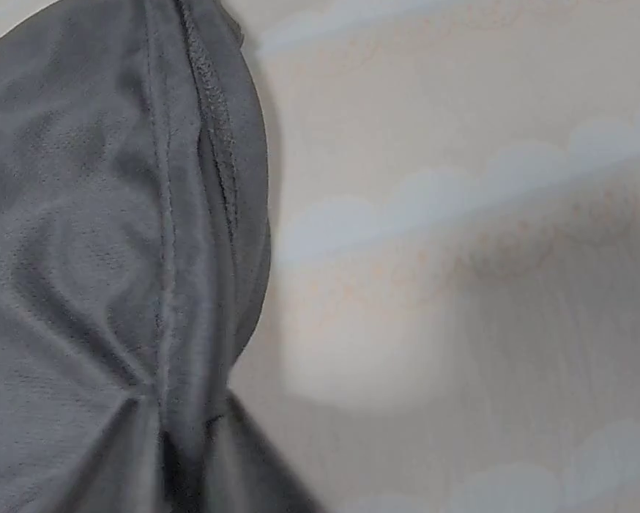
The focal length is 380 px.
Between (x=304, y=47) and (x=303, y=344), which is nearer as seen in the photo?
(x=303, y=344)

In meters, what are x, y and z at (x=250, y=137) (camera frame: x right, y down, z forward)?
(-0.019, -0.034, 0.107)

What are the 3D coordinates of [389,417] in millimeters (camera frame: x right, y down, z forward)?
(18, 38, 93)

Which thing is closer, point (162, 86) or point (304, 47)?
point (162, 86)

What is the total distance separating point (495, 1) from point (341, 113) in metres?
0.077

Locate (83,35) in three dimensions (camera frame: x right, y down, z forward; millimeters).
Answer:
(-91, -90, 116)

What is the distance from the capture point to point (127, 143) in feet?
0.347

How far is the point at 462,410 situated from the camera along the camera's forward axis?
3.64 inches

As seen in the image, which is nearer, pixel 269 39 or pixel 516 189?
pixel 516 189

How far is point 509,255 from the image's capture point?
10.2 cm

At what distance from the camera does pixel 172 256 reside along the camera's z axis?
0.093 meters

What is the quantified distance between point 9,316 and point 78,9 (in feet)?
0.431

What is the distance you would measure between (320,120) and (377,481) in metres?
0.100

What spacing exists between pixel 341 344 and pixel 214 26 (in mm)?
109

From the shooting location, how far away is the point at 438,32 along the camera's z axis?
0.123 m

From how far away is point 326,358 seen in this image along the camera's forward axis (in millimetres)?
98

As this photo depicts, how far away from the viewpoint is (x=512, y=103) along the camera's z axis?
114 millimetres

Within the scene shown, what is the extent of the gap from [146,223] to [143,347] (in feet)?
0.113

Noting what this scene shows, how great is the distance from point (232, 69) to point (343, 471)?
0.117m

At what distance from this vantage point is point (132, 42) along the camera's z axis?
0.377 feet

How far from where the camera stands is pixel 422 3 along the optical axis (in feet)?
0.419
